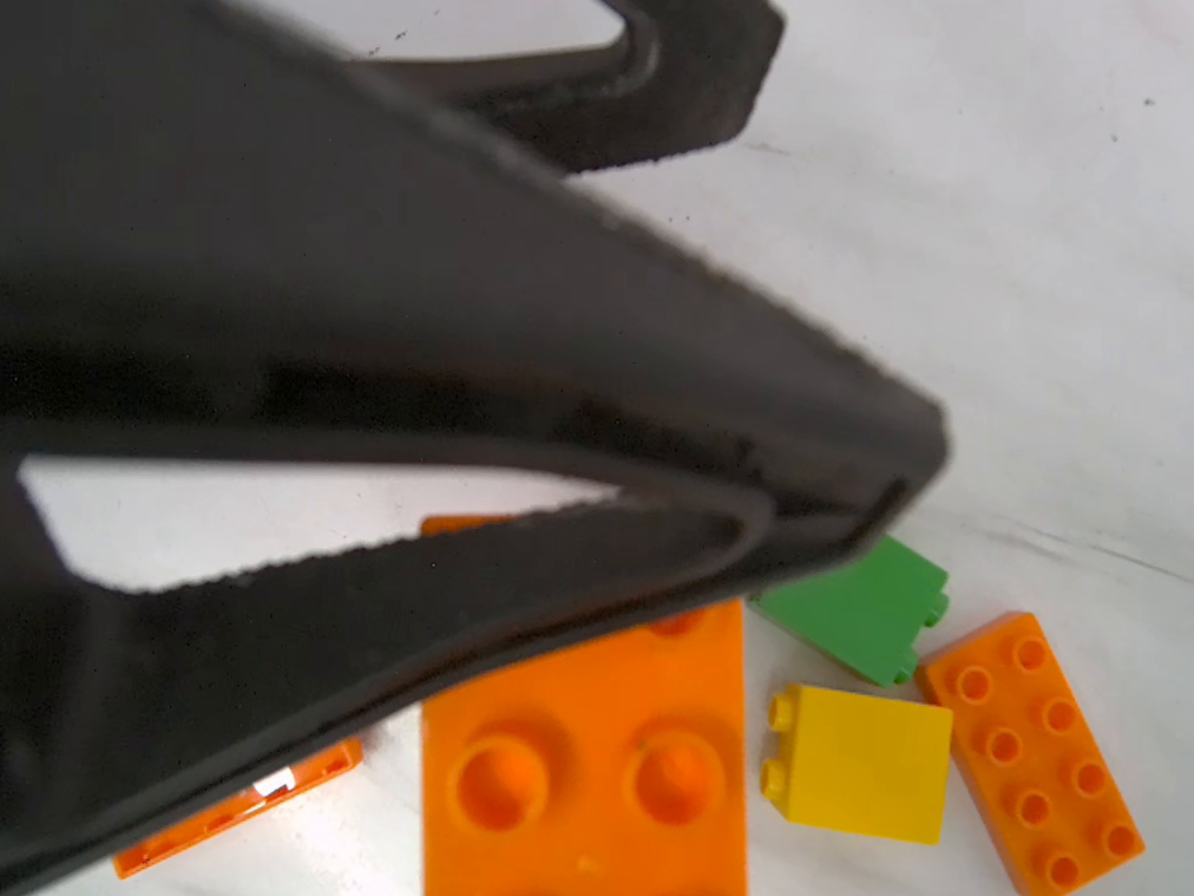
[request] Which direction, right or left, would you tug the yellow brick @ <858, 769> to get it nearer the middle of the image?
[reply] Left.
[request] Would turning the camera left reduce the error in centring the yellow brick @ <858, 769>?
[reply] No.
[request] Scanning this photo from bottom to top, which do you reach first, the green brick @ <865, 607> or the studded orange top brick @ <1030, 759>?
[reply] The studded orange top brick.
